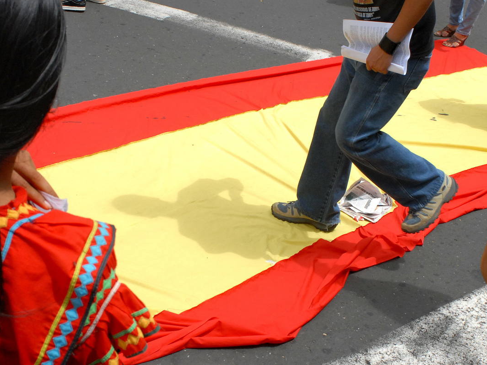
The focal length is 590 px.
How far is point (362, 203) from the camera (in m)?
3.145
